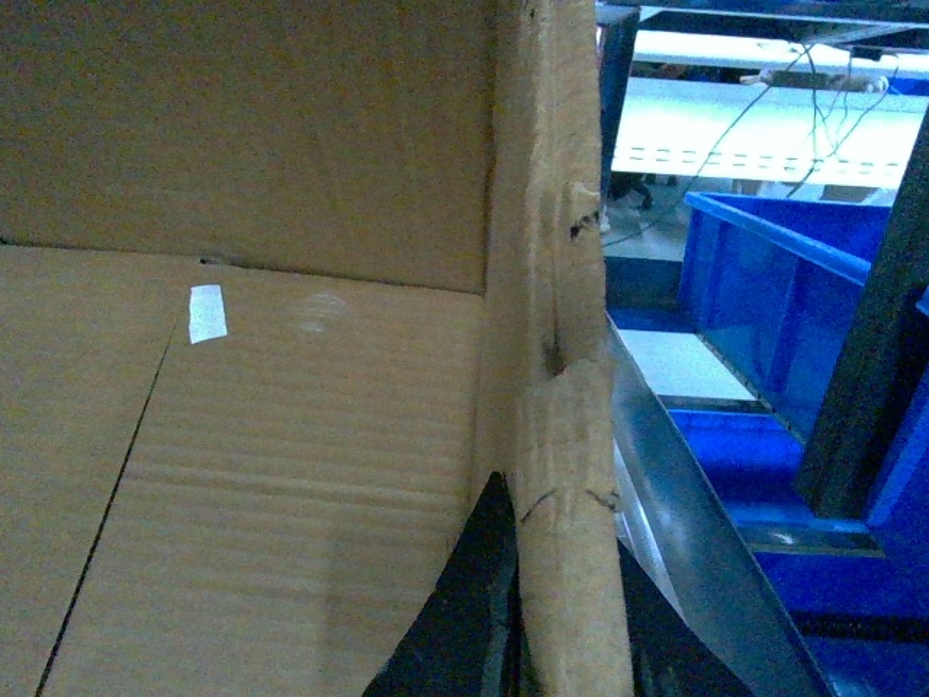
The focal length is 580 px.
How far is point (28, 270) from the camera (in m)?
0.287
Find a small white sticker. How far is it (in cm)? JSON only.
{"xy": [208, 311], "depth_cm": 27.9}
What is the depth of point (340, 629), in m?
0.214
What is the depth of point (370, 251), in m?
0.271
